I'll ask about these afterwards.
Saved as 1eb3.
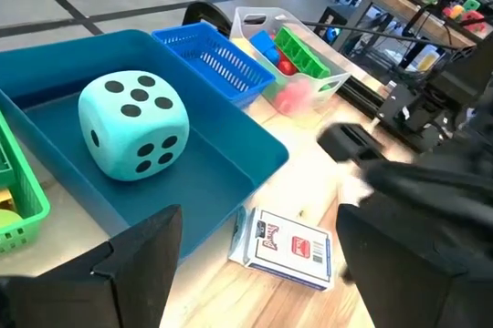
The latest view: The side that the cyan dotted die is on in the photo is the left.
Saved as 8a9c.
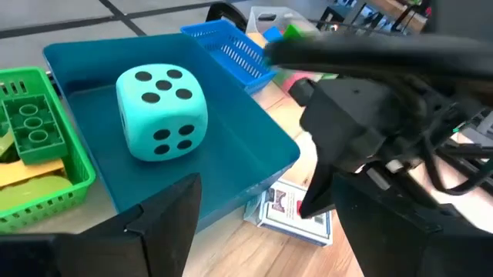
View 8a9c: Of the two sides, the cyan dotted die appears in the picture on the left.
